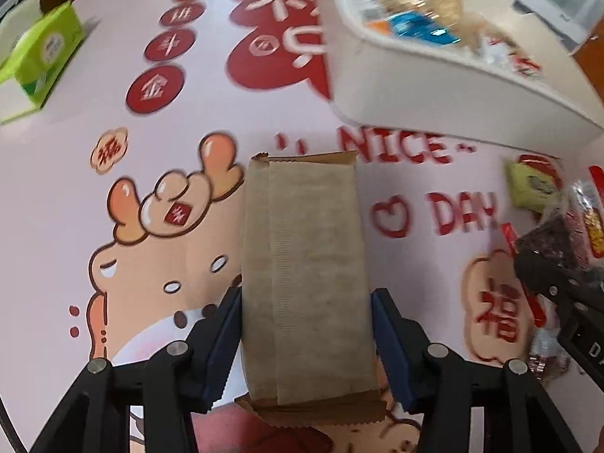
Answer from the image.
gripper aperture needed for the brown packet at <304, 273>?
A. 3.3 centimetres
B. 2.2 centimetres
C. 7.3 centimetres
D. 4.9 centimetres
D.
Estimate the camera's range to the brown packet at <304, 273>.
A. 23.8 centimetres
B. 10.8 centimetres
B.
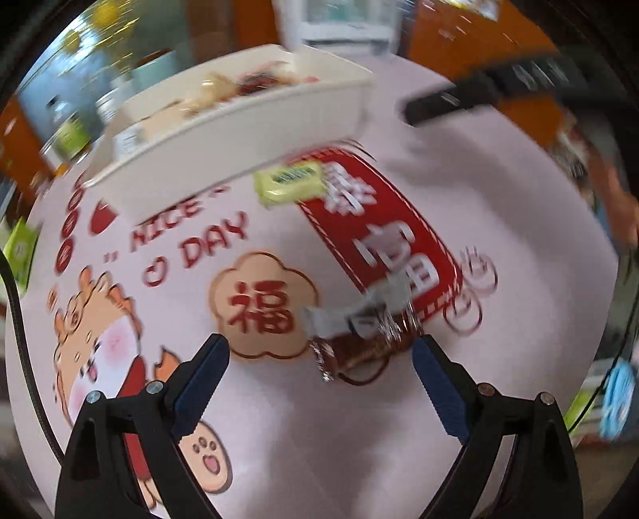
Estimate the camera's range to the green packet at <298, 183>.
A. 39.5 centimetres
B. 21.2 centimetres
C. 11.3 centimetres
B.
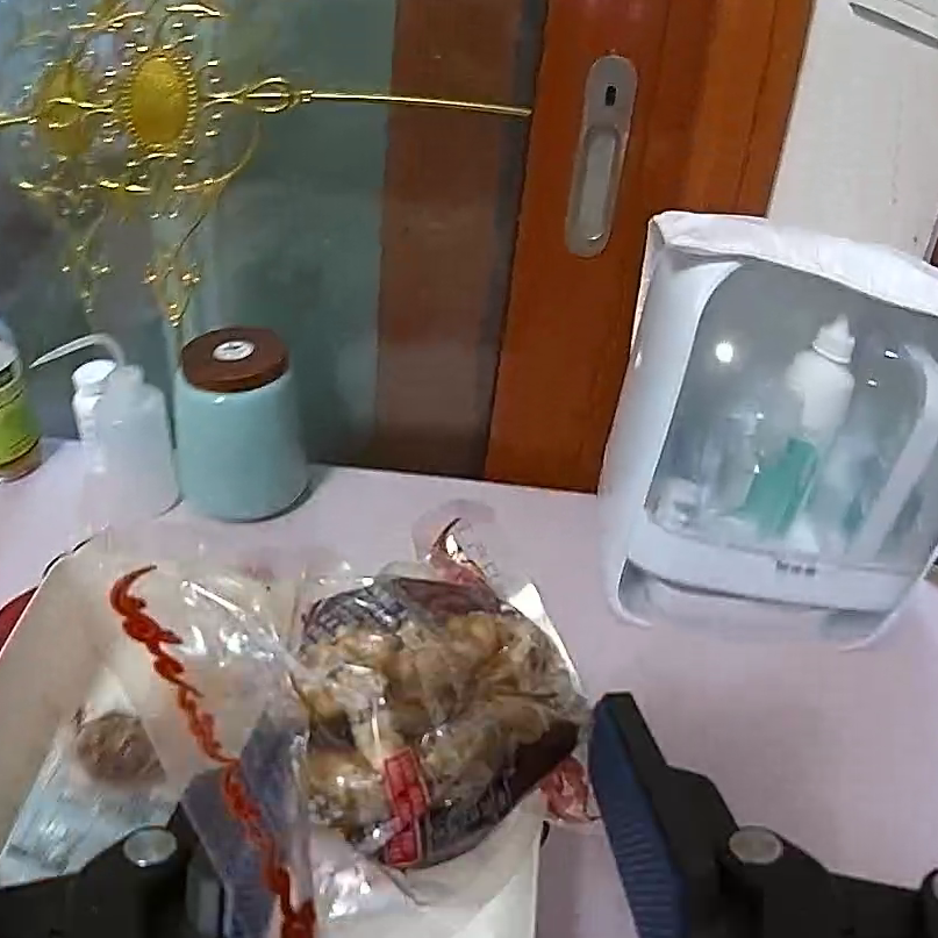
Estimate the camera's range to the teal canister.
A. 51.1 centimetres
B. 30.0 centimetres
A.
